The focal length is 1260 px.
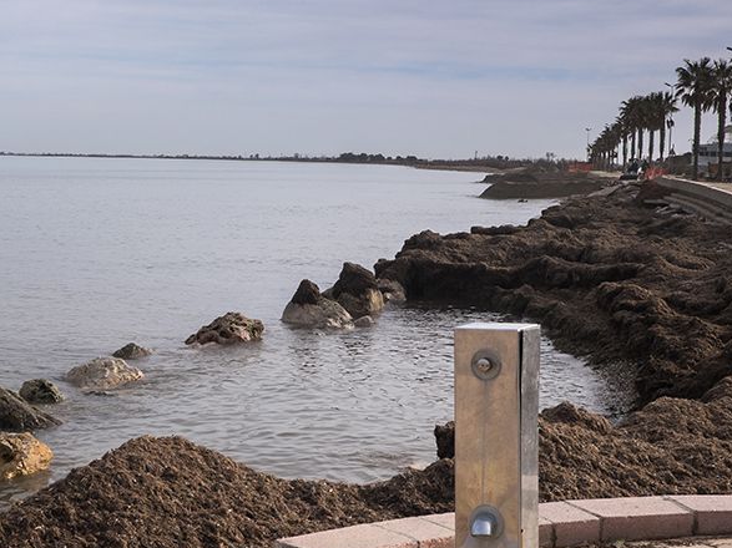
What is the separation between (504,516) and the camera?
4.15 meters

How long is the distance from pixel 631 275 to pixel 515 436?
79.8ft

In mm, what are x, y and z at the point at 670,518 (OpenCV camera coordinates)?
(1582, 1276, 6553)

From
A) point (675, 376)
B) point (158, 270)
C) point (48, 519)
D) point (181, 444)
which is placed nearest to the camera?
point (48, 519)

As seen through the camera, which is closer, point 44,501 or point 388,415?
point 44,501

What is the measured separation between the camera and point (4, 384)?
2010cm

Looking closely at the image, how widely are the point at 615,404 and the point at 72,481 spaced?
1075 cm

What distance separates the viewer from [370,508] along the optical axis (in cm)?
821

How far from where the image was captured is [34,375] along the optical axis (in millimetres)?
21283

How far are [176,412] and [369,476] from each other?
525 cm

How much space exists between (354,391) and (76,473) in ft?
37.0

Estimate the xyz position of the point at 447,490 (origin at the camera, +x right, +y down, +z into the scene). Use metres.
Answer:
(0.54, 1.44, 8.33)

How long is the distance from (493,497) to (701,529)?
284cm

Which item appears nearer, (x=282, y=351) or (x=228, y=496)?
(x=228, y=496)

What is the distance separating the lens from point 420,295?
32730mm

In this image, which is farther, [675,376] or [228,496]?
[675,376]

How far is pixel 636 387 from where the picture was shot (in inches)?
656

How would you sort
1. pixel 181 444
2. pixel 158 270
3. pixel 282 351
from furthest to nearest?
pixel 158 270 → pixel 282 351 → pixel 181 444

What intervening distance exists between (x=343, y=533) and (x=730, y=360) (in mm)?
9328

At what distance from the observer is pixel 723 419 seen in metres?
10.2

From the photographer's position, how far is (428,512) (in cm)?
807

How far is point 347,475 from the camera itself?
1271cm

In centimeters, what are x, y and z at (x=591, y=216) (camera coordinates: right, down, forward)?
(914, -233, 5151)
